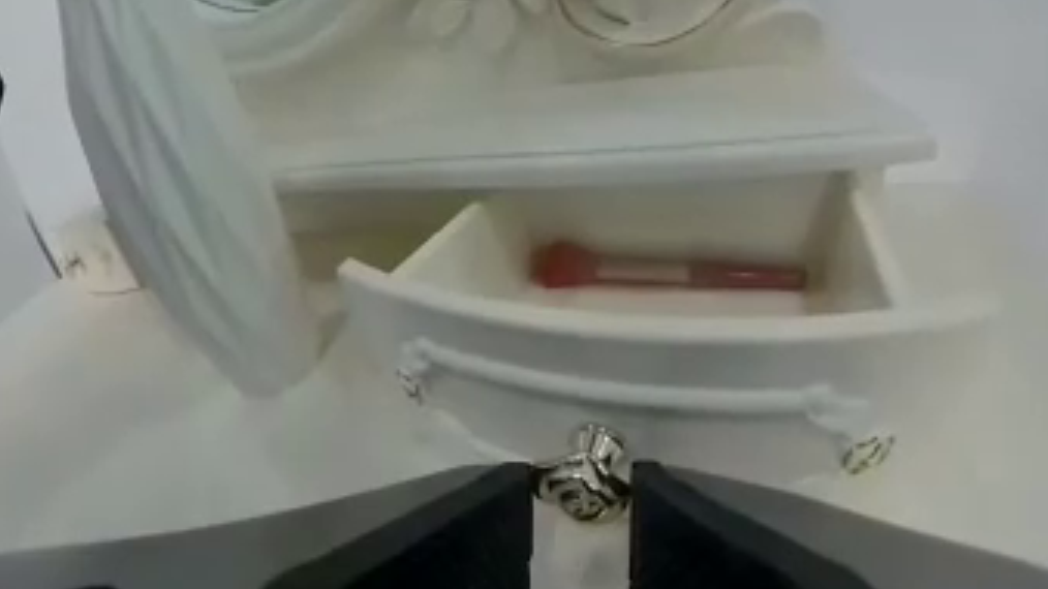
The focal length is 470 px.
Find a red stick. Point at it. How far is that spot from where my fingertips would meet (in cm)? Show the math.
Where the fingertips would meet: pixel (551, 453), depth ≈ 10.7 cm
Red stick: pixel (671, 268), depth ≈ 19.9 cm
Ahead = object depth - fingertip depth = 19.9 - 10.7 = 9.2 cm
Right of the fingertips ≈ 4.6 cm
Down from the fingertips ≈ -3.8 cm
Total distance = √(ahead² + right² + down²) = √(9.2² + 4.6² + (-3.8)²) = 11.0 cm
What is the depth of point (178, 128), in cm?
14.3
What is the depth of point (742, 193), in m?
0.171
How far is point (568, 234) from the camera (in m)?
0.204
